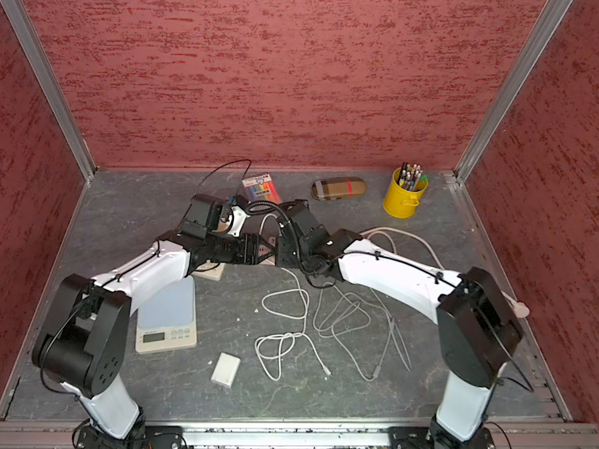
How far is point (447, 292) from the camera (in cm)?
50.1
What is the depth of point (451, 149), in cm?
120.9
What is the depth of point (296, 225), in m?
0.705
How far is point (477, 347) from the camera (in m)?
0.475
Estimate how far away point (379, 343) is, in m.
0.893
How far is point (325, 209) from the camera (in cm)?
114.3
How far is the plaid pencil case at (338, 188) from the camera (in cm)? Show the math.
Physical size ~ 17.6 cm
Edge pixels: (310, 191), (366, 185)
Apparent size = sqrt((366 - 310)**2 + (191 - 185)**2) = 56 px
Focal length ~ 390 px
Distance from the camera = focal length * physical size / apparent size = 390 * 17.6 / 56 = 122.6 cm
